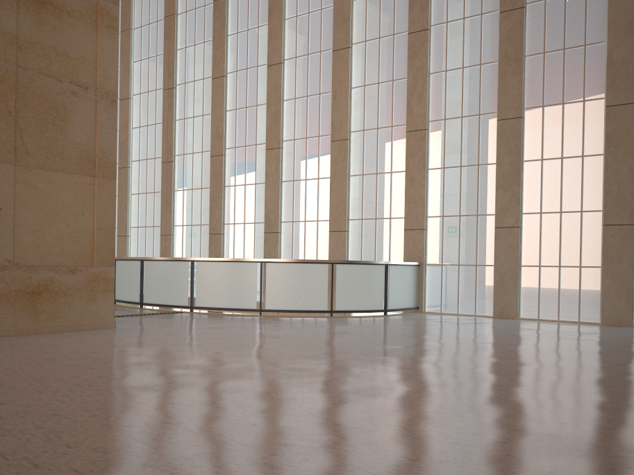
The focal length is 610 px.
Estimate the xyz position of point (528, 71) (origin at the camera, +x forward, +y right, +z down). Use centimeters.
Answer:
(1991, 675, -527)

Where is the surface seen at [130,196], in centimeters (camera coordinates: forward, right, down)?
(3140, -950, -207)

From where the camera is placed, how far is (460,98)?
21235 millimetres

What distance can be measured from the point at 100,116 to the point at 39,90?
4.92 ft

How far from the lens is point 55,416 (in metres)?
6.03

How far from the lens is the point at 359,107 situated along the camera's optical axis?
23598 millimetres

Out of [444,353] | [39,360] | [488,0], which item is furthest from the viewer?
[488,0]

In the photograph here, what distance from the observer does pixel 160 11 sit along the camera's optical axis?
30655 millimetres

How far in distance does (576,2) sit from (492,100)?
368 centimetres

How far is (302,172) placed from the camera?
2503cm

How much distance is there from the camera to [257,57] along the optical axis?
26.7 meters

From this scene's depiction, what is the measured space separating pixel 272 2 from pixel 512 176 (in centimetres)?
1294

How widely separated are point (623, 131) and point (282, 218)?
1292 cm

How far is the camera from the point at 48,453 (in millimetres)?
4846

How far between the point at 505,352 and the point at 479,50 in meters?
12.8

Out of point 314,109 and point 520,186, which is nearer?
point 520,186

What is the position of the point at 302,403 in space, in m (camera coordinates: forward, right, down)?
(6.80, -0.16, 1.87)

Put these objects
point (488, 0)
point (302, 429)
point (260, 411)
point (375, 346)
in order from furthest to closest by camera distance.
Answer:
point (488, 0), point (375, 346), point (260, 411), point (302, 429)

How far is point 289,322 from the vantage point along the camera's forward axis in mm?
16946

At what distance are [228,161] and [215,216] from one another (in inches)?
98.3

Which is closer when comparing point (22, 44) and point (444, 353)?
point (444, 353)

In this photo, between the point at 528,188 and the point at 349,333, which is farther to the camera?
the point at 528,188

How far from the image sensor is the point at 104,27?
14.6m
